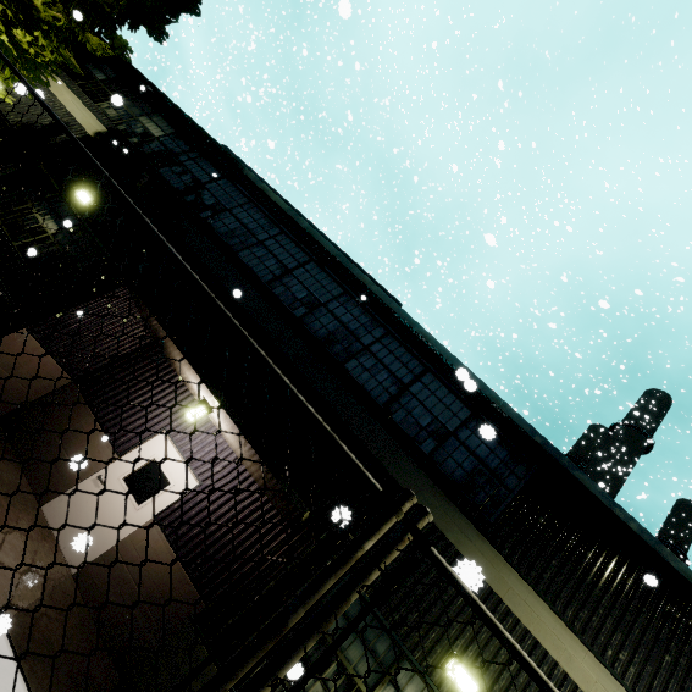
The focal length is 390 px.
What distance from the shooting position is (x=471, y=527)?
20.9ft

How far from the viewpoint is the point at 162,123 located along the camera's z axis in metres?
12.0

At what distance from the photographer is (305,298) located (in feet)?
29.0

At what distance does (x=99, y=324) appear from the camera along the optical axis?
846 centimetres

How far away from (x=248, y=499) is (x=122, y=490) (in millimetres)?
2504

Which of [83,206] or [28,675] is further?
[83,206]

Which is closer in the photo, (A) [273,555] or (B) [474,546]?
(A) [273,555]

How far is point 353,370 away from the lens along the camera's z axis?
26.0 ft

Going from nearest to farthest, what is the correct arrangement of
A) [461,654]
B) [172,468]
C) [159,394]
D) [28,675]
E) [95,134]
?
[28,675] < [461,654] < [172,468] < [159,394] < [95,134]

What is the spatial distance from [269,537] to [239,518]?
71 centimetres

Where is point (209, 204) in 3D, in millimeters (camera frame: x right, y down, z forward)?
(-3545, -3680, 10217)

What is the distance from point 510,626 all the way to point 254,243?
899cm

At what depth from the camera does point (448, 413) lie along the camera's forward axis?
7648mm

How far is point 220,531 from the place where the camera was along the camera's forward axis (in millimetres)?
7672

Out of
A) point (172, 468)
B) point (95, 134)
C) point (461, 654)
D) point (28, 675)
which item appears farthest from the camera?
point (95, 134)

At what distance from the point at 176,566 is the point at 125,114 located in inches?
500

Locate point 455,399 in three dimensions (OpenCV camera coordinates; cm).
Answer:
(222, 108, 784)

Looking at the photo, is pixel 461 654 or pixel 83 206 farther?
pixel 83 206

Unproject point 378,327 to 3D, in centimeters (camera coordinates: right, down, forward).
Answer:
(74, -40, 863)

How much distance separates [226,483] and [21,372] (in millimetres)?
4706

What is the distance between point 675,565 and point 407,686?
15.7 feet

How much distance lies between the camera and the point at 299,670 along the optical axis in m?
2.69

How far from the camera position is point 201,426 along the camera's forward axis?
28.9 ft
